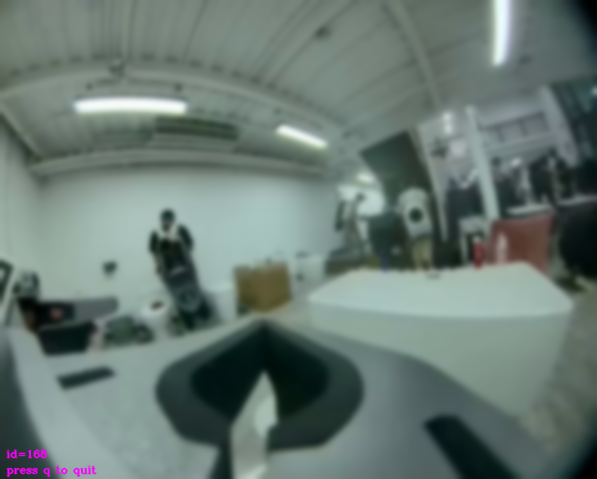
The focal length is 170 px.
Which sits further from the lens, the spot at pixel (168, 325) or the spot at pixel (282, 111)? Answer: The spot at pixel (282, 111).
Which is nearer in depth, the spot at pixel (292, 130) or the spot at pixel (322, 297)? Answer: The spot at pixel (322, 297).
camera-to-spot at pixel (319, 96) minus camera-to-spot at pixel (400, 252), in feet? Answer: -3.6 ft.
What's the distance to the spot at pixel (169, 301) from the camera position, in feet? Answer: 6.1 ft.
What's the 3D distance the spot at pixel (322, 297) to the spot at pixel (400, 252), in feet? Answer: 8.4 ft.
